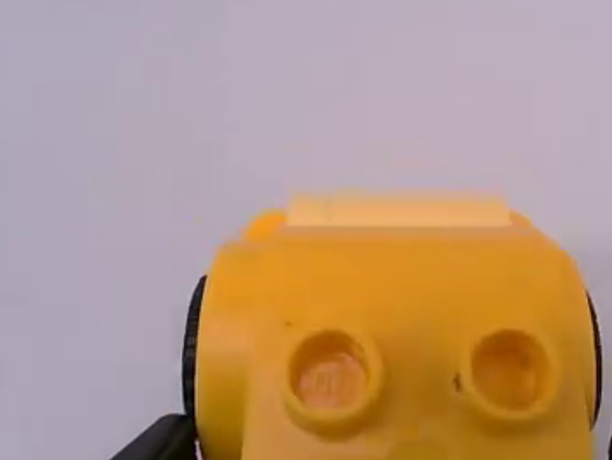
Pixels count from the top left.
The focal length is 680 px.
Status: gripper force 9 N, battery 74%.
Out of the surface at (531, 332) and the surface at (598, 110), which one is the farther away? The surface at (598, 110)
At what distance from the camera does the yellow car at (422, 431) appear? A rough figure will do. 68 mm
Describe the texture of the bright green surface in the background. The background surface isn't bright green; it is a plain, smooth-looking pale pinkish grey.
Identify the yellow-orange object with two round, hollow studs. It looks like a plastic toy car.
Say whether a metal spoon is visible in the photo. No, there isn't one.
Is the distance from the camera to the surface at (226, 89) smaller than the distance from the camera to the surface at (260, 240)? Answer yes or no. No
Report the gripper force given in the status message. The gripper force is 9 N.
